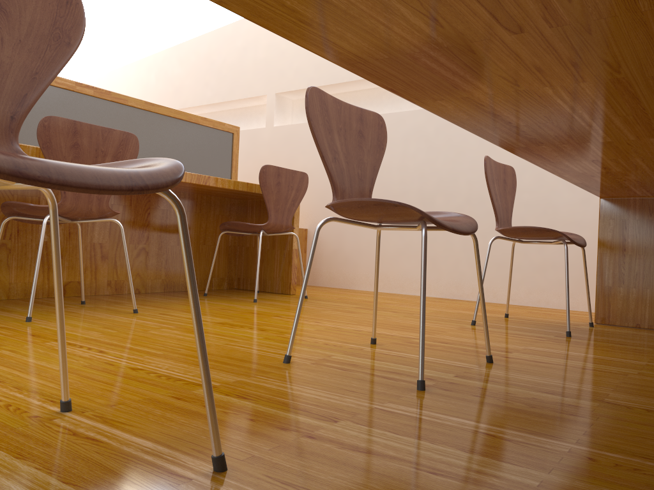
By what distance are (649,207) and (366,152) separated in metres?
1.48

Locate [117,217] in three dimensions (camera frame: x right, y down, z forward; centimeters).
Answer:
(-105, -14, 285)

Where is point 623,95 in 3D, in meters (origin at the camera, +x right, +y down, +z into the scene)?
(0.49, -0.25, 0.93)

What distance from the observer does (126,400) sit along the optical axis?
100 centimetres

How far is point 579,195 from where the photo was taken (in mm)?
3097

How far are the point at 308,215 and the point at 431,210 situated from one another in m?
0.98

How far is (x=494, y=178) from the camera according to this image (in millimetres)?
2364

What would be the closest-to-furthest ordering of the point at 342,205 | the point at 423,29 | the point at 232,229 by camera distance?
the point at 423,29
the point at 342,205
the point at 232,229

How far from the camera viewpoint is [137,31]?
5.67 meters

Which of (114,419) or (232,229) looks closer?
(114,419)

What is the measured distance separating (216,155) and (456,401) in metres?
2.66

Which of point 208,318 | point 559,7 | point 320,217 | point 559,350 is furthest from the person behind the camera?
point 320,217

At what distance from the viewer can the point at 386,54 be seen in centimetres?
79

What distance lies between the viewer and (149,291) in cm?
302

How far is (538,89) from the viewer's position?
0.92m

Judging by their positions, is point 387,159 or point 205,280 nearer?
point 205,280

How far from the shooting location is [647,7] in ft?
2.00

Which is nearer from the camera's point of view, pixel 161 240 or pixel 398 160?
pixel 161 240

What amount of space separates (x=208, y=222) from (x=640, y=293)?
7.42 ft

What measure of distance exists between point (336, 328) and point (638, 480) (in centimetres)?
132

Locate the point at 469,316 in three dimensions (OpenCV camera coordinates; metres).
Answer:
(0.65, 0.33, 2.59)

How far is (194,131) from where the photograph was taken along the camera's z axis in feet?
10.8

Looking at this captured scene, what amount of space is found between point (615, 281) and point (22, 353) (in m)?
2.27
